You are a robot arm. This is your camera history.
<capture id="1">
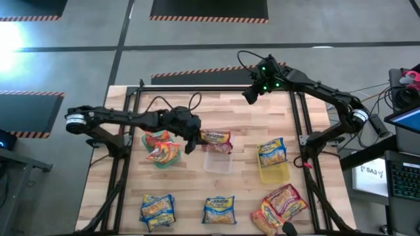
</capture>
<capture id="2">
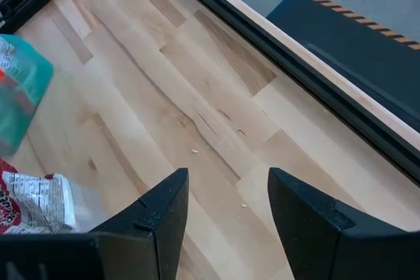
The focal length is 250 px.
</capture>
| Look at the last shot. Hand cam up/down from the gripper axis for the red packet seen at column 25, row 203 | Down. |
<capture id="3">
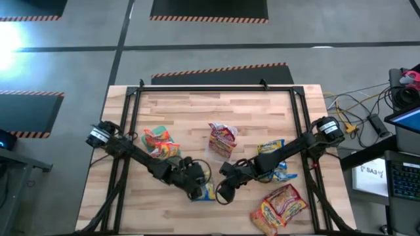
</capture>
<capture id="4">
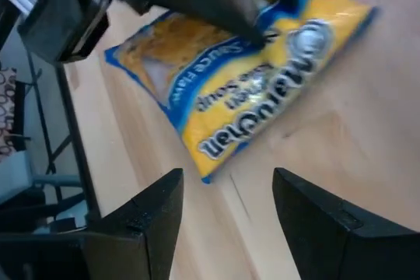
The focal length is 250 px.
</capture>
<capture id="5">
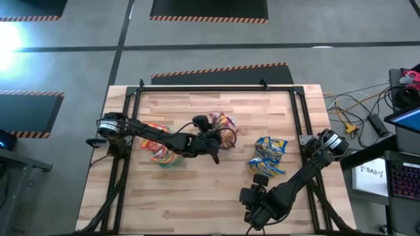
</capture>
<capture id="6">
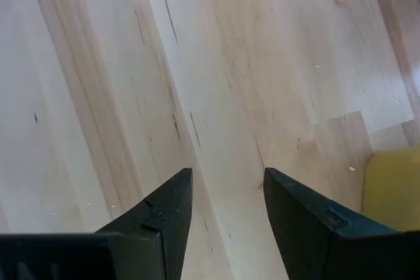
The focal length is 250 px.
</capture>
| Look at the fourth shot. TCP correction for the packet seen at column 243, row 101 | 8 millimeters right, 26 millimeters up. |
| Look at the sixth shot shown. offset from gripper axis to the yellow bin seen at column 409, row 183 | 103 millimeters right, 18 millimeters down. |
